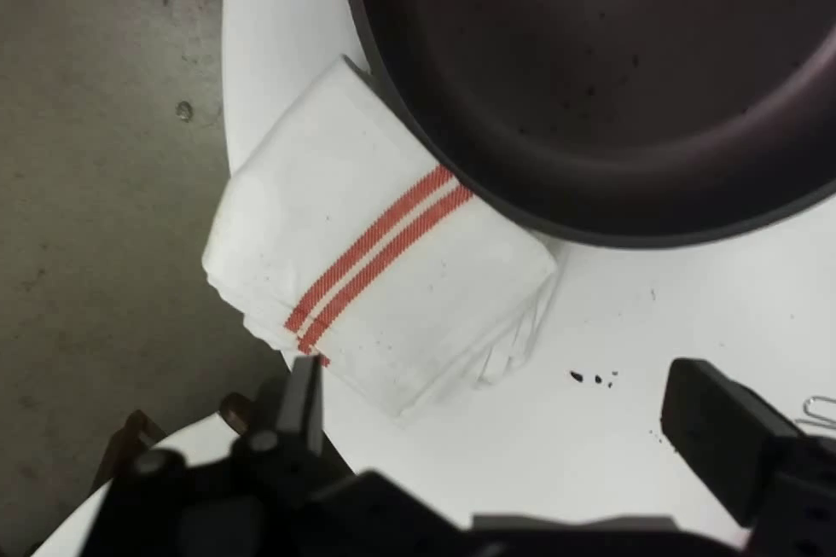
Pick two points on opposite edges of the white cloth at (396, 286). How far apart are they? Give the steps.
Actual size ≈ 21.0 cm
Opposite edges: (254, 154), (496, 380)
Size in the image = √((496 - 254)² + (380 - 154)²) = 331 px
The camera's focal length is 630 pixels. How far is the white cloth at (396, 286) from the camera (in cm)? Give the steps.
Depth = focal length × actual size / size in the image = 630 × 21.0 / 331 = 40.0 cm
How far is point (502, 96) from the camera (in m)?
0.353
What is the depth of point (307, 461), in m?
0.110
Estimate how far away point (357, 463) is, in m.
0.488
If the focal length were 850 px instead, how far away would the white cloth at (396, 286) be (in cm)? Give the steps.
Depth = focal length × actual size / size in the image = 850 × 21.0 / 331 = 53.9 cm
